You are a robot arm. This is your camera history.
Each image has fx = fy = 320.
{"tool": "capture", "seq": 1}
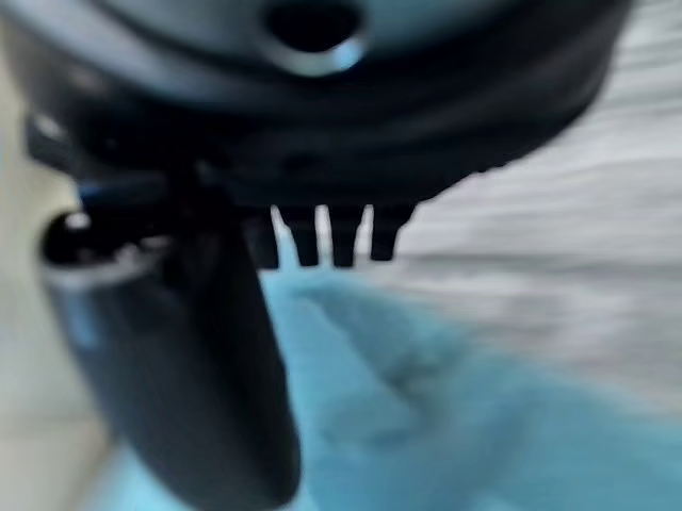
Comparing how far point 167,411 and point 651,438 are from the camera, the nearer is point 167,411.
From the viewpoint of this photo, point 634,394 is 18.3 cm away.
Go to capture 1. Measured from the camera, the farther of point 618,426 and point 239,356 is point 618,426.
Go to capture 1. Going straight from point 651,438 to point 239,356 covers 22.6 cm.
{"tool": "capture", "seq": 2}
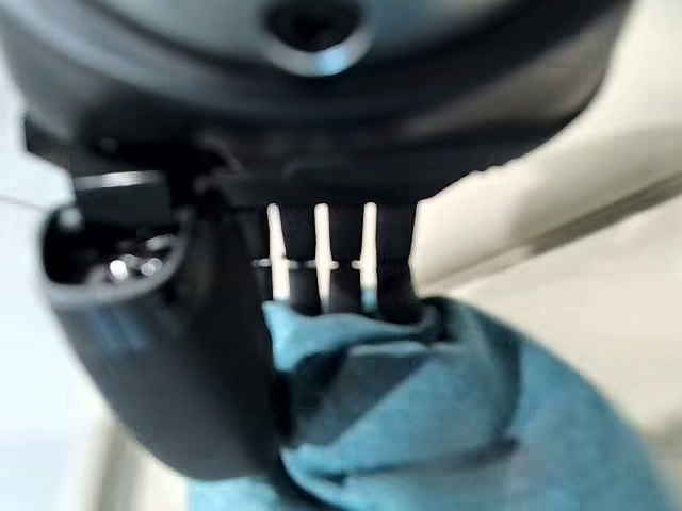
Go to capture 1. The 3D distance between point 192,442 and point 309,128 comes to 6.5 cm.
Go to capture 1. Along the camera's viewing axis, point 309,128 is 4.9 cm out.
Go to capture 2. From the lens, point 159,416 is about 6.2 cm away.
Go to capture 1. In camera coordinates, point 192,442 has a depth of 6.6 cm.
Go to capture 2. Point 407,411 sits 8.7 cm from the camera.
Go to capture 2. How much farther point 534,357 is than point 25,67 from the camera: 6.1 cm.
